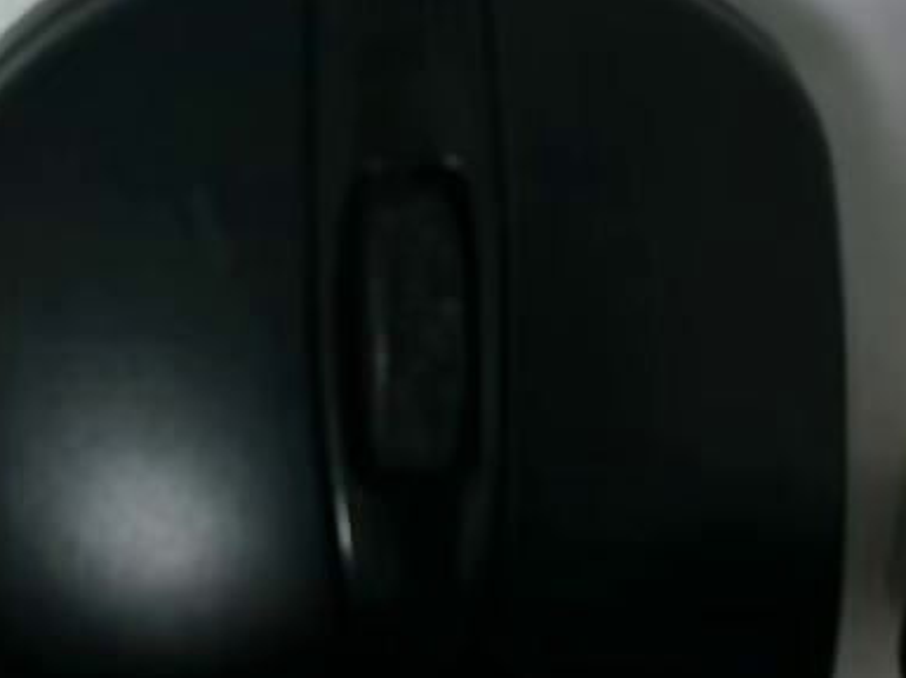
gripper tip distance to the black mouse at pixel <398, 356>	4.1 centimeters.
